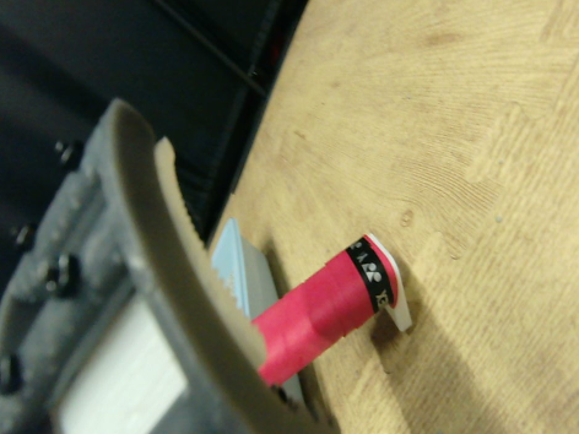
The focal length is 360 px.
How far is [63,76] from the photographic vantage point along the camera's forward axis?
2.013ft

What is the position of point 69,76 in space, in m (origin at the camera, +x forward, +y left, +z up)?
(0.616, 0.372, 0.238)

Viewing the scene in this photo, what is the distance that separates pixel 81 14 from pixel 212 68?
0.221 meters

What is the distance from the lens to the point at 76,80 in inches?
24.42

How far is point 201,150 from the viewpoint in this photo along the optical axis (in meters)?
0.724

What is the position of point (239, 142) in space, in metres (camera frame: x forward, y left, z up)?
(0.738, 0.098, 0.151)

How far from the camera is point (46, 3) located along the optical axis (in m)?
0.574

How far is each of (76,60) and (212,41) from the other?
231mm

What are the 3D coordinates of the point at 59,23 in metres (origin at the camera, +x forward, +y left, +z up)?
(0.587, 0.372, 0.314)

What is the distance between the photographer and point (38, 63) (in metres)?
0.598

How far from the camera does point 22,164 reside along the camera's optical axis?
647 mm

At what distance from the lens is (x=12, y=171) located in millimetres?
644

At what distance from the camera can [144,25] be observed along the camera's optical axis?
61.7 cm

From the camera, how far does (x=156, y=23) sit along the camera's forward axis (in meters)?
0.621
